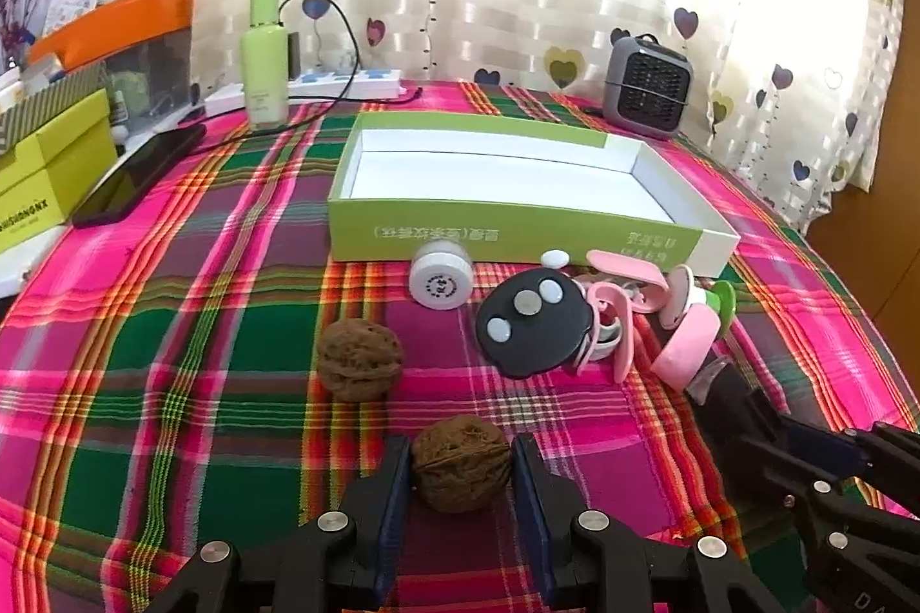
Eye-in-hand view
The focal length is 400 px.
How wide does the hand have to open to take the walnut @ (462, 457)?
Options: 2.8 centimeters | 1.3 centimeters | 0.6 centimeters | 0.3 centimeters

2.8 centimeters

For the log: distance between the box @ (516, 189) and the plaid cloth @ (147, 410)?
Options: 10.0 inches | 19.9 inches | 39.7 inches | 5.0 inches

10.0 inches

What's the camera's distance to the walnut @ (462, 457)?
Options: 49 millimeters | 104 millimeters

104 millimeters

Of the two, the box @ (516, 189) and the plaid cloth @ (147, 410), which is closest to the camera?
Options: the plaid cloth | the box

the plaid cloth

